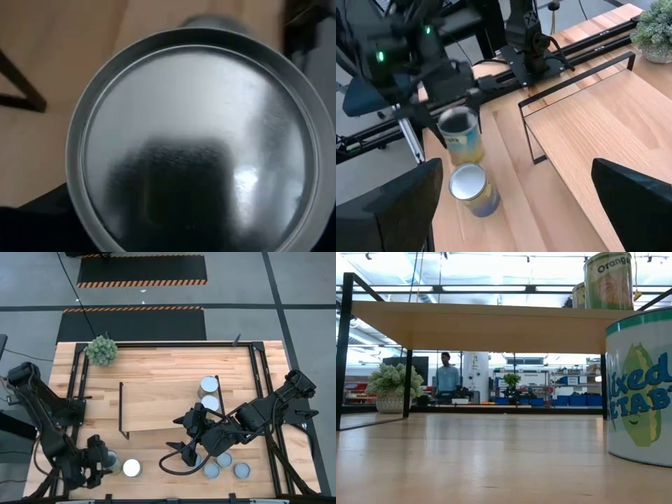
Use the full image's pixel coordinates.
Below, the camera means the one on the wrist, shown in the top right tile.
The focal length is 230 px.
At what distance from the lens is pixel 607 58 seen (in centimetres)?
62.7

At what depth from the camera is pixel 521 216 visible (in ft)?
1.369

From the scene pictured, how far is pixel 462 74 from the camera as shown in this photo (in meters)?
0.348

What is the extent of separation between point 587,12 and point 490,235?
2.600 m

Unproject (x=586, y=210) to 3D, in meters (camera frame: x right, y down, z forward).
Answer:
(0.095, 0.097, 0.261)

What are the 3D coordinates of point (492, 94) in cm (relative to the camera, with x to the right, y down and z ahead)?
(-3.2, -8.7, 61.9)

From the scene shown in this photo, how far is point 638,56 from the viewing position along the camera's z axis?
60.6 cm

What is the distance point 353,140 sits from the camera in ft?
2.099

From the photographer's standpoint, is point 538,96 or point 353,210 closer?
point 353,210

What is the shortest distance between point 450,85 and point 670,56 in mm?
493

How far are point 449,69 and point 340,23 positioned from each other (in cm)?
23.1

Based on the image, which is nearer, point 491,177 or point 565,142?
point 565,142

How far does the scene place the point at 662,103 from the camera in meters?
0.327

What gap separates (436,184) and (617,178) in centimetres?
7.3

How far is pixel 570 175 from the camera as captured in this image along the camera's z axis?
0.955 ft

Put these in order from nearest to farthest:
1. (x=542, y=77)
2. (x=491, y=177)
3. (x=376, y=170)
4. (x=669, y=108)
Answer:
(x=669, y=108) < (x=491, y=177) < (x=542, y=77) < (x=376, y=170)

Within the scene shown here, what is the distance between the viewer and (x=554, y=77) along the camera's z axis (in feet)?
2.031
